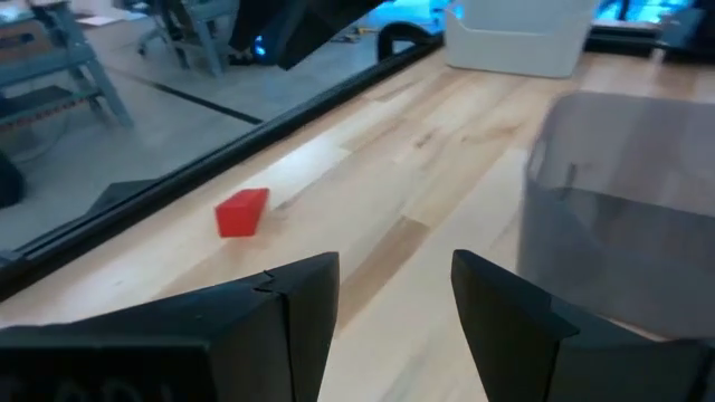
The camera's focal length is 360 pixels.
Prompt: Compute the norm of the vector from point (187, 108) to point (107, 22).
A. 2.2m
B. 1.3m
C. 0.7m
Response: A

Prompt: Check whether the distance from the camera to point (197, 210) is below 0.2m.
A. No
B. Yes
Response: A

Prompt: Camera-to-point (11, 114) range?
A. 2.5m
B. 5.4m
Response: A

